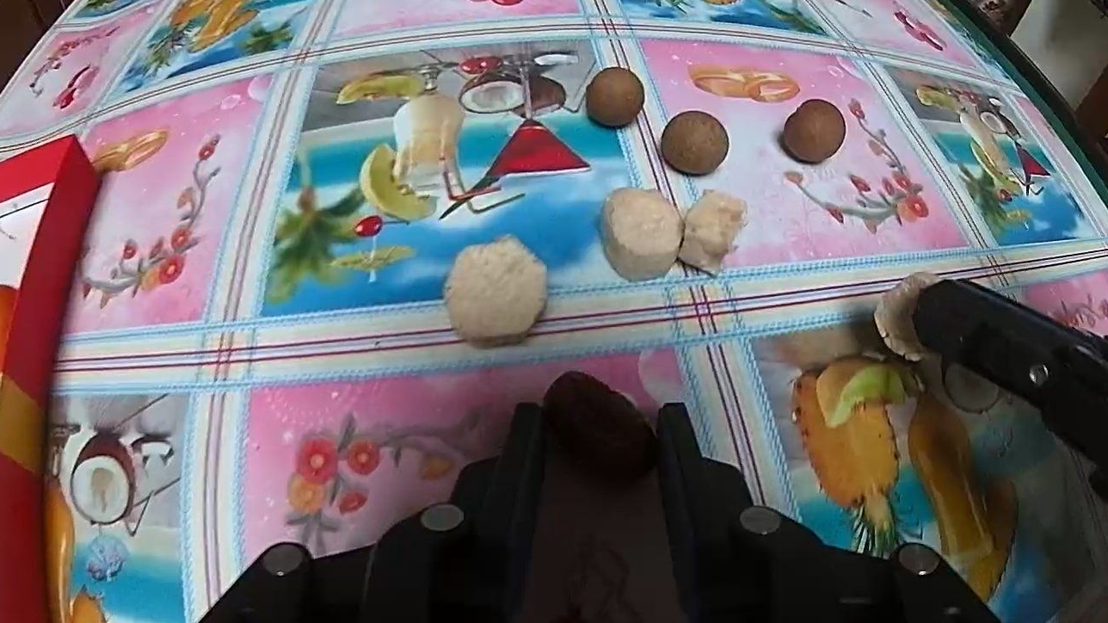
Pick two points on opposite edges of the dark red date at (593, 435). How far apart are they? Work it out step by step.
Actual size ≈ 2.0 cm
Edges: (572, 461), (626, 397)
Apparent size = sqrt((626 - 572)^2 + (461 - 397)^2) = 84 px
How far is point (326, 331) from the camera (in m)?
0.13
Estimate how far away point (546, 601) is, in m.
0.10
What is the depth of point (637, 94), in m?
0.17
